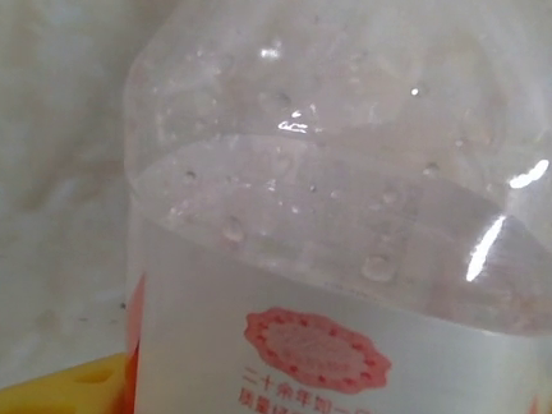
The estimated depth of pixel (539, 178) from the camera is 15.6cm.
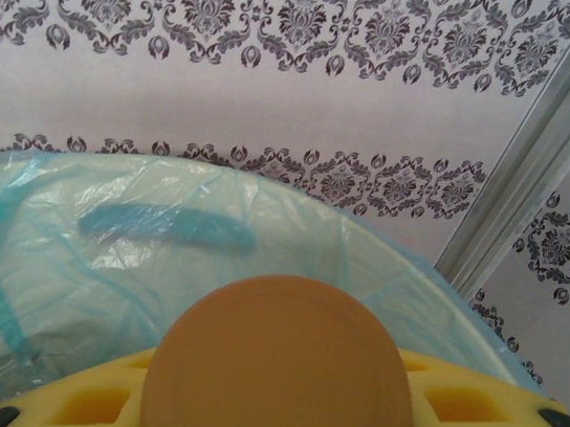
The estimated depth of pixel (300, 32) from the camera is 27.0cm.
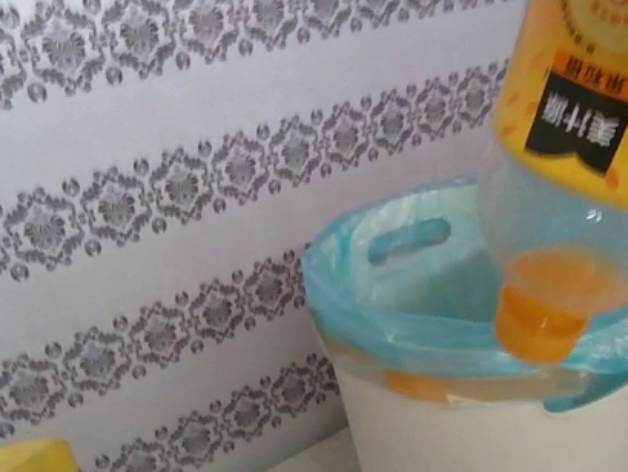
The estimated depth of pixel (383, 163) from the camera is 66.9cm.
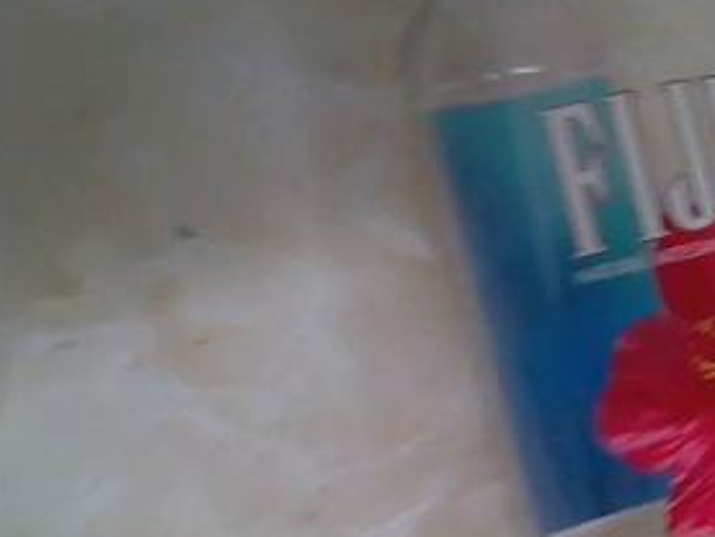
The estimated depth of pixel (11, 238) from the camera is 20.1cm.
